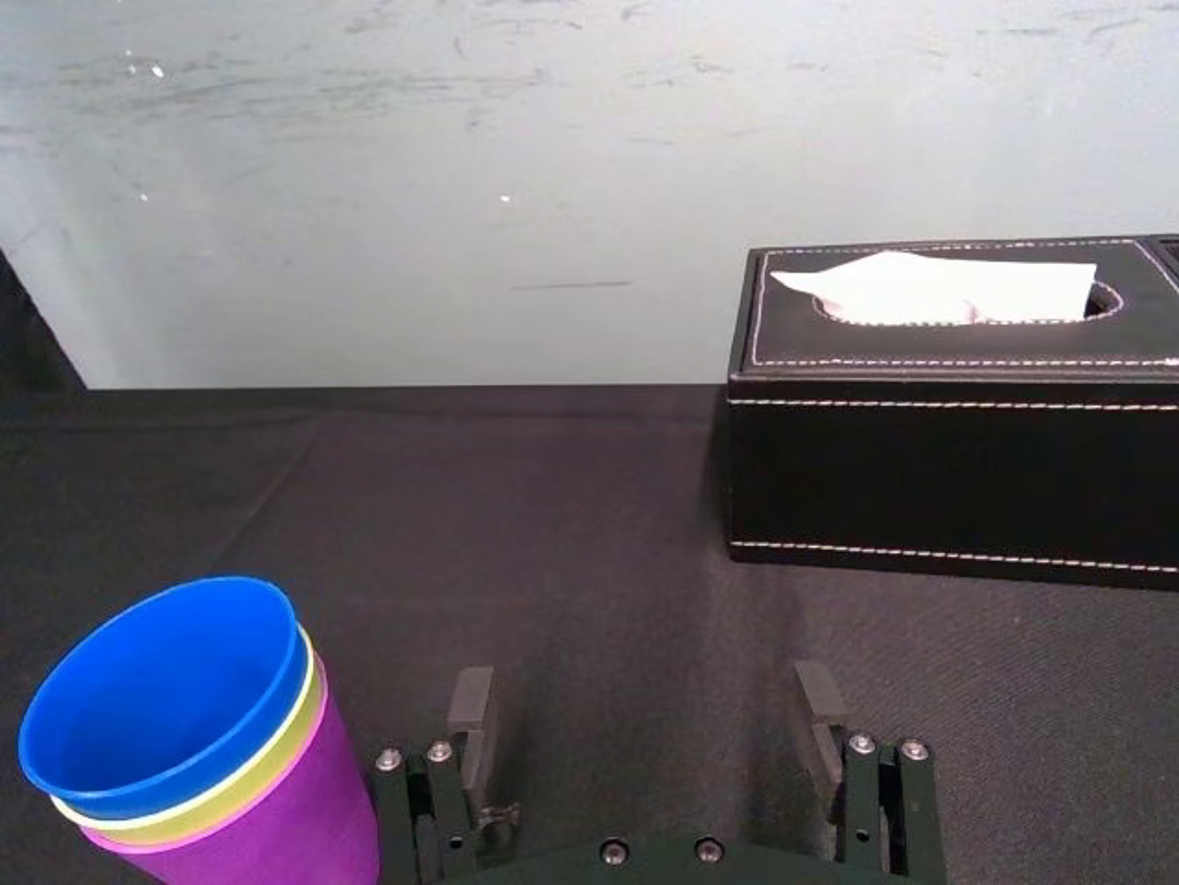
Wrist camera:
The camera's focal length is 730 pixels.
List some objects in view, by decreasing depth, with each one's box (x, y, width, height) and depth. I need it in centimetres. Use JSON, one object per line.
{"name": "black leather tissue box", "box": [728, 236, 451, 352], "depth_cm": 25.7}
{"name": "blue cup", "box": [18, 577, 293, 242], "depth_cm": 20.4}
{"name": "purple cup", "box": [83, 673, 296, 212], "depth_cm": 19.0}
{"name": "yellow cup", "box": [50, 627, 274, 217], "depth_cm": 16.4}

